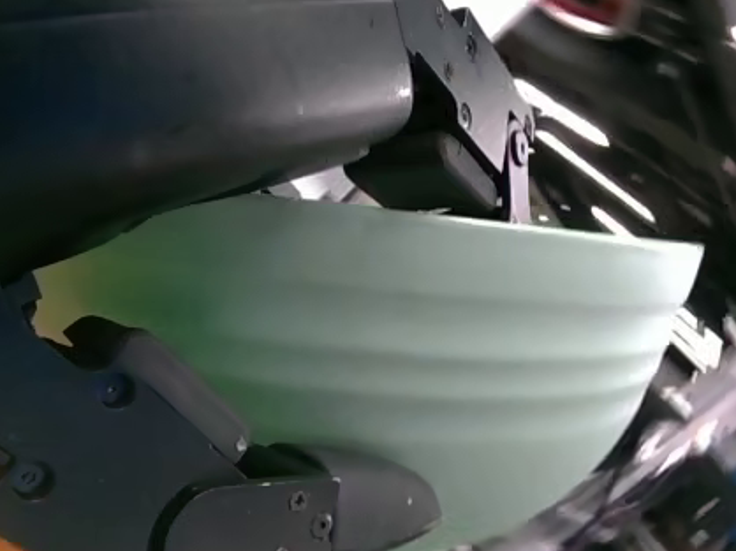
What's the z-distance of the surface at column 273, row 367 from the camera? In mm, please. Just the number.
140
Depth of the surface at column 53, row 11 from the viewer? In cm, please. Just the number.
6.9
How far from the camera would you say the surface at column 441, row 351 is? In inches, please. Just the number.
5.5
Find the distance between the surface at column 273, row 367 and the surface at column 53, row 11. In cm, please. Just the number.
8.3
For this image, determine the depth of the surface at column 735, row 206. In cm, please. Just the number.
458.5
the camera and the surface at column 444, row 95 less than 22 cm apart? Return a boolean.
true
